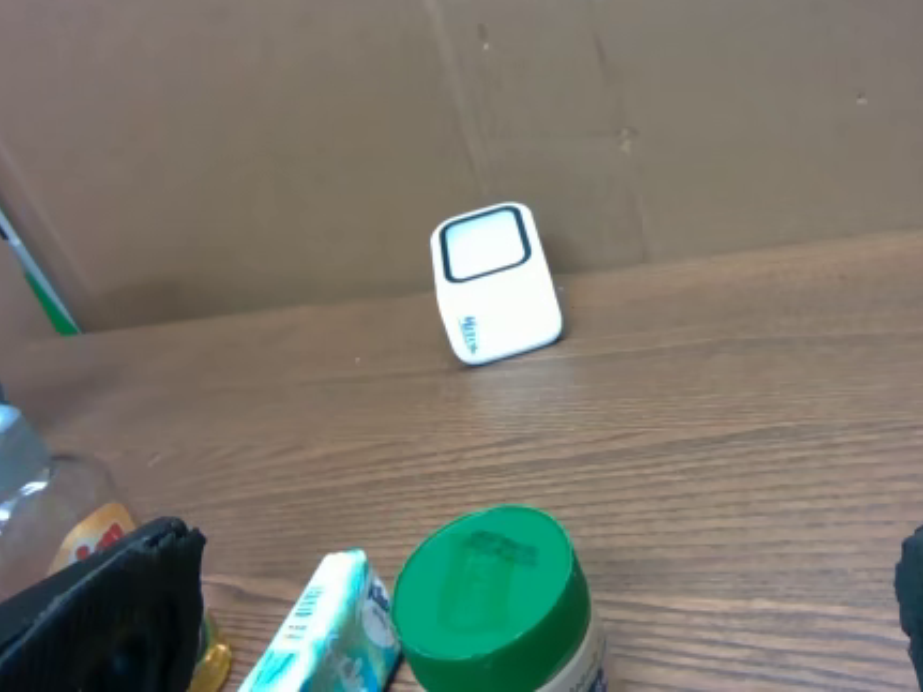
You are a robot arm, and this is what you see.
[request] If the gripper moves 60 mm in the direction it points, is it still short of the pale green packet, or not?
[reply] Yes.
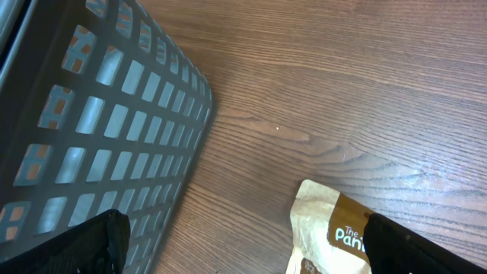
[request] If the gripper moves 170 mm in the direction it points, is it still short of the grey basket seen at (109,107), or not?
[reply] No.
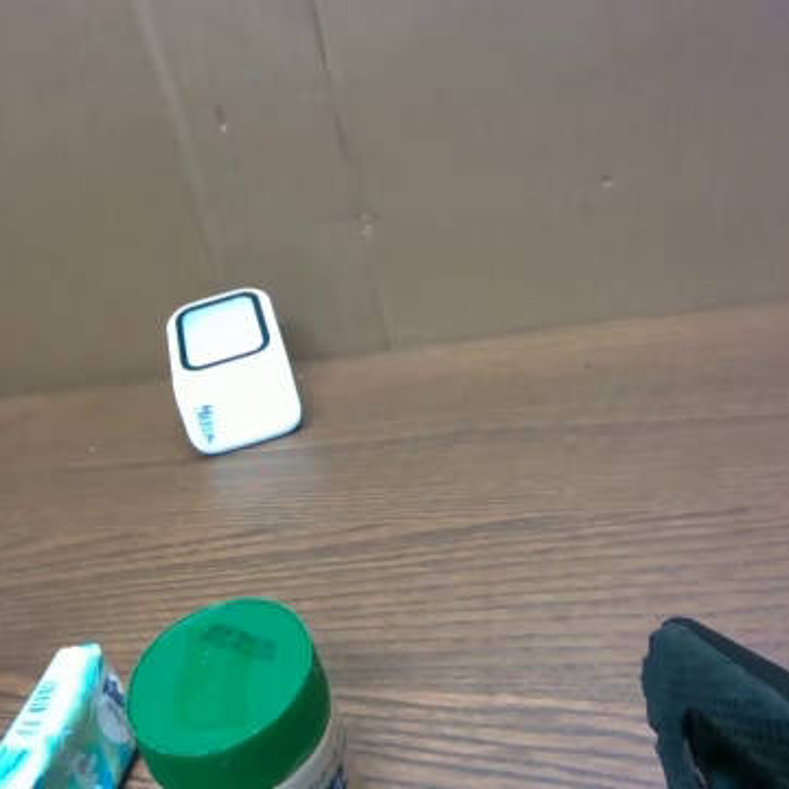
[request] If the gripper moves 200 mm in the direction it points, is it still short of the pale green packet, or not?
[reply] No.
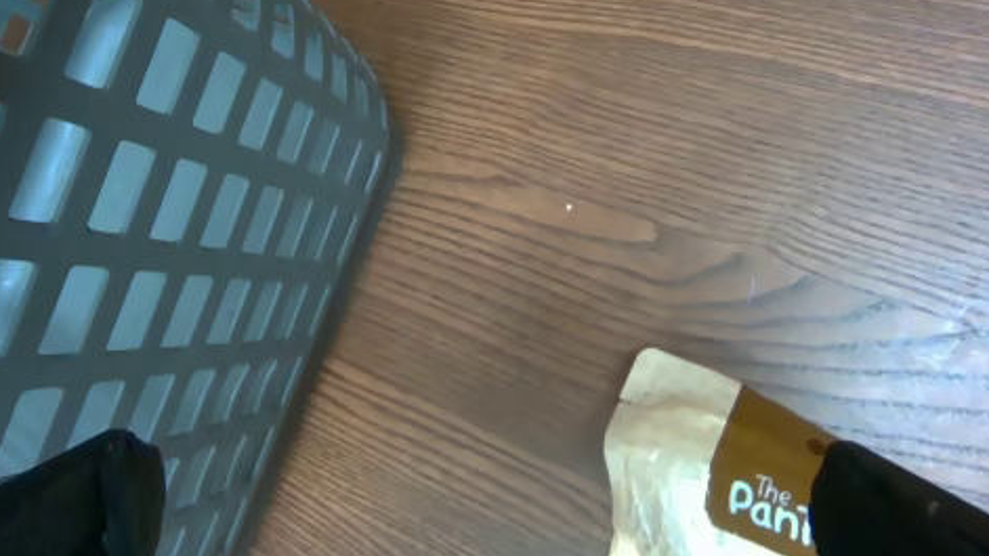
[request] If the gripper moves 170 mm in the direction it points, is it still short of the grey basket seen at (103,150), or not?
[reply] No.
